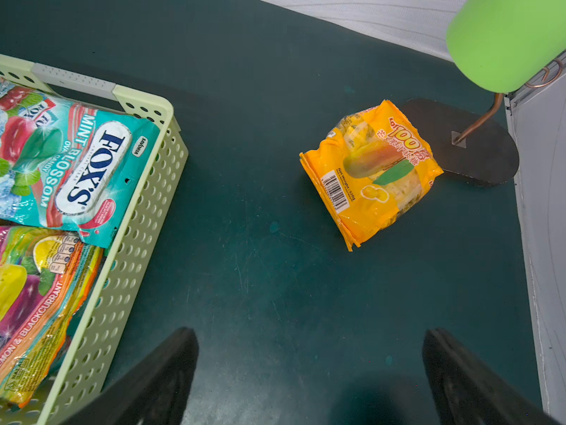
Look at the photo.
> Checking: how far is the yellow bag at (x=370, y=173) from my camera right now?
30.6 cm.
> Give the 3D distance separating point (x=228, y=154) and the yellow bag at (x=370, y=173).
20.1 cm.
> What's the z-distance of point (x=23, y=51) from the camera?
37.7 cm.
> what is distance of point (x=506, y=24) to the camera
16.0 cm.
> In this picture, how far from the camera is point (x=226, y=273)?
30.6 cm.
